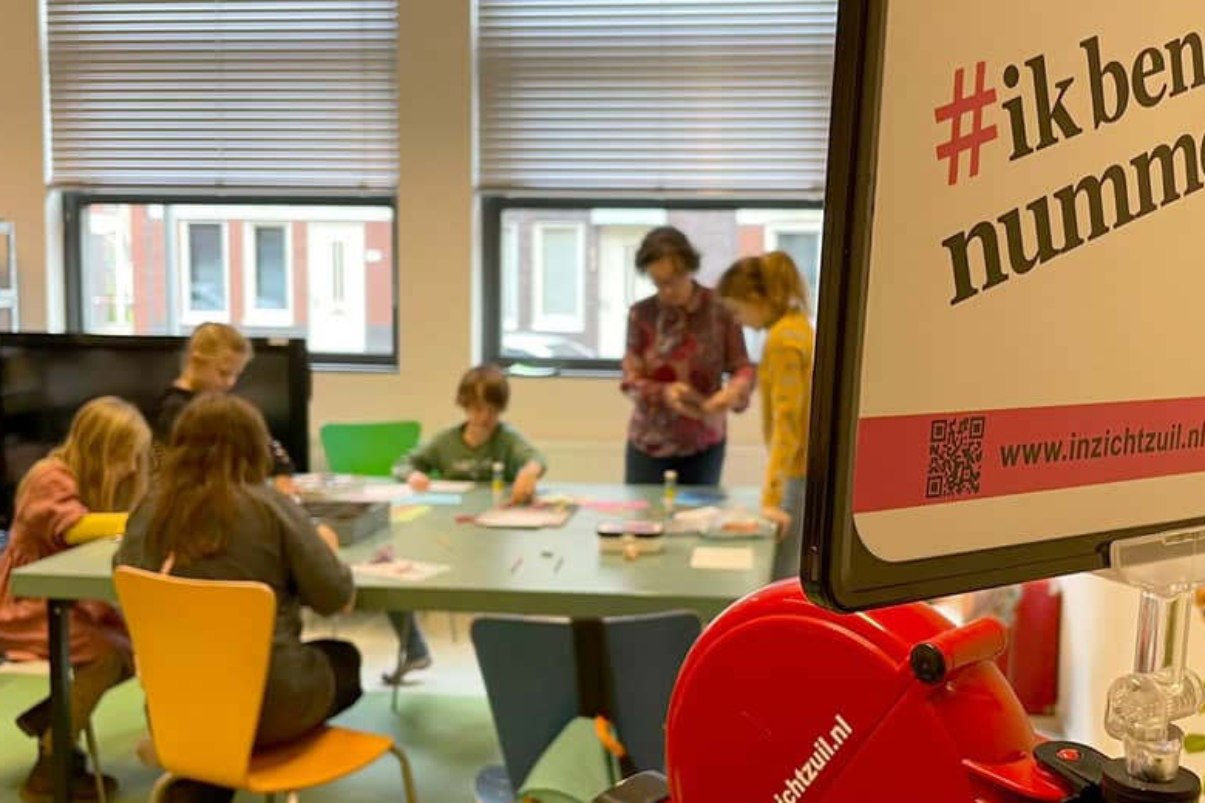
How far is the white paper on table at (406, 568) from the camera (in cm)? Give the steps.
Edges: (351, 566), (445, 572)
Actual span ≈ 20.9 cm
Span in pixels = √((445 - 351)² + (572 - 566)²) = 94 px
Focal length ≈ 1360 px
Distance from the camera = focal length · actual span / span in pixels = 1360 · 20.9 / 94 = 302.4 cm
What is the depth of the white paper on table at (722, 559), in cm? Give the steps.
Edges: (690, 558), (754, 560)
Actual span ≈ 15.2 cm
Span in pixels = √((754 - 690)² + (560 - 558)²) = 64 px
Distance from the camera = focal length · actual span / span in pixels = 1360 · 15.2 / 64 = 323.0 cm
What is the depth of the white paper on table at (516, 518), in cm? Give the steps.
Edges: (473, 518), (569, 518)
Actual span ≈ 26.2 cm
Span in pixels = 569 - 473 = 96 px
Distance from the camera = focal length · actual span / span in pixels = 1360 · 26.2 / 96 = 371.2 cm
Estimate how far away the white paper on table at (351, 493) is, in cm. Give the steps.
Edges: (304, 489), (415, 495)
Actual span ≈ 33.2 cm
Span in pixels = √((415 - 304)² + (495 - 489)²) = 111 px
Distance from the camera = focal length · actual span / span in pixels = 1360 · 33.2 / 111 = 406.8 cm
